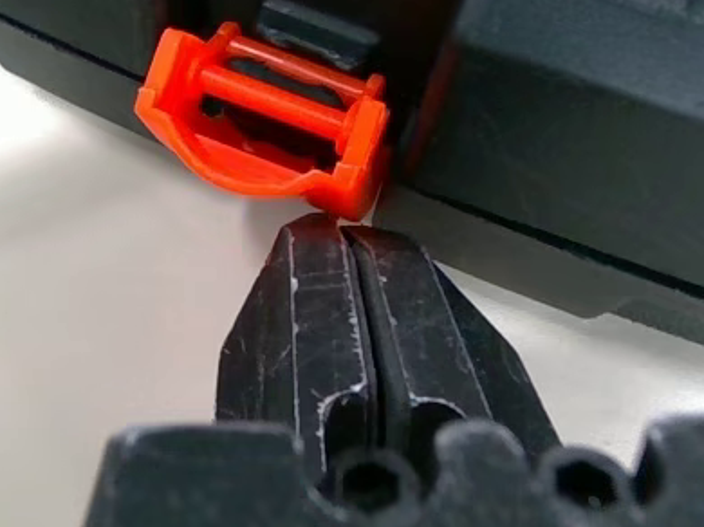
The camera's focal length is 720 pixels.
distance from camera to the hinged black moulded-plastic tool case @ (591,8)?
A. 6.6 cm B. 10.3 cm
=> A. 6.6 cm
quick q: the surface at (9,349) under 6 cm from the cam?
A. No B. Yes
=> A. No
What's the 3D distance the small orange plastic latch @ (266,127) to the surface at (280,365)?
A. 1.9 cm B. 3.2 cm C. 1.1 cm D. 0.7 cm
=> B. 3.2 cm
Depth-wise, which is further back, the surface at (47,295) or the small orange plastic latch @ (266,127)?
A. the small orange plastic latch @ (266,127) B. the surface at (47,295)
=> B. the surface at (47,295)
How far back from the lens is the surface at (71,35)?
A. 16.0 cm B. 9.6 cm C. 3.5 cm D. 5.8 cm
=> B. 9.6 cm
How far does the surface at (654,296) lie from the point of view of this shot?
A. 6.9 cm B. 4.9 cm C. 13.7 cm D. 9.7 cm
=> D. 9.7 cm
